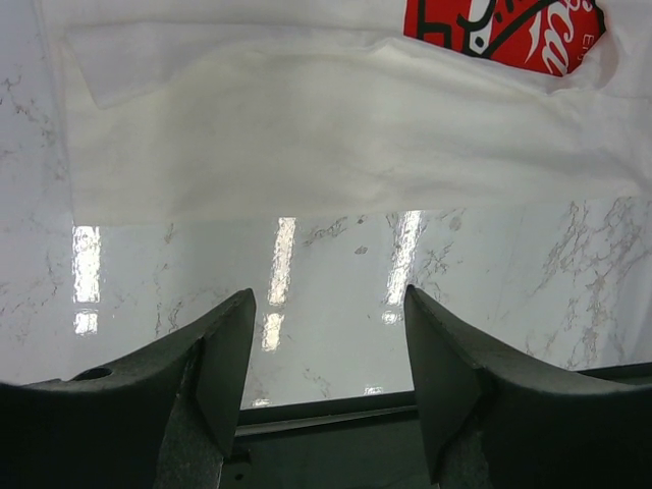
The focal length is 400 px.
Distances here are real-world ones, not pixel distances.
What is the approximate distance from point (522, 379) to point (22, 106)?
0.877ft

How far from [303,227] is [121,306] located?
0.441 ft

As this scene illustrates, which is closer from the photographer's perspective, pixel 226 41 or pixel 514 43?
pixel 226 41

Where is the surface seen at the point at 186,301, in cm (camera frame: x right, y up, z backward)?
(-10.2, -3.9, -27.9)

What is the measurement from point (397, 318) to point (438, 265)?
0.060 meters

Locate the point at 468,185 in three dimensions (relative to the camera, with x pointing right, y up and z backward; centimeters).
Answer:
(11.8, 5.2, -34.5)

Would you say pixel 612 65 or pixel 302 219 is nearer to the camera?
pixel 302 219

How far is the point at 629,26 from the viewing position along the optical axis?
1.192 feet

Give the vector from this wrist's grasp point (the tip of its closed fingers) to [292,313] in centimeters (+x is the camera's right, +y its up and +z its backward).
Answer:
(-2.9, -3.4, -16.6)

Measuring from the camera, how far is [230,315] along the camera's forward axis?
0.372ft

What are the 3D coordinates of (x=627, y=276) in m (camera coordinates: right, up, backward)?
(0.357, -0.037, -0.477)

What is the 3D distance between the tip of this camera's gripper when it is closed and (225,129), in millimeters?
158

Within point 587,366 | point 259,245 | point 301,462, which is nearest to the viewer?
point 259,245

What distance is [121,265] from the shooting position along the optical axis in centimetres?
25.6

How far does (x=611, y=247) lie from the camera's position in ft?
1.473

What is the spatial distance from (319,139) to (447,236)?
0.486ft

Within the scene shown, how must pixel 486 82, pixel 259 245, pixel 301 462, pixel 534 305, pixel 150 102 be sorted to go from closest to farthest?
pixel 150 102
pixel 259 245
pixel 486 82
pixel 301 462
pixel 534 305

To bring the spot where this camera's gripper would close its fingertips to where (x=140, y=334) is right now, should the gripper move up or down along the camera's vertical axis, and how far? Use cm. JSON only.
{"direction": "down", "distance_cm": 4.2}

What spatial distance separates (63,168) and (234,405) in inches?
7.57

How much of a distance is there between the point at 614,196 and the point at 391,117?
0.292 meters

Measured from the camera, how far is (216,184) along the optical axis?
10.43 inches

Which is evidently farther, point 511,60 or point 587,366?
point 587,366

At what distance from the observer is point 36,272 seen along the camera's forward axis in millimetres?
239

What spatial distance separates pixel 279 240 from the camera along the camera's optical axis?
0.294 m

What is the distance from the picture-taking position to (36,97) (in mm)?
216

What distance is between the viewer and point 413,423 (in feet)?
1.313

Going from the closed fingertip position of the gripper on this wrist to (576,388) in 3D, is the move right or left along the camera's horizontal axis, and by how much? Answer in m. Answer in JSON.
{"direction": "right", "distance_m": 0.038}
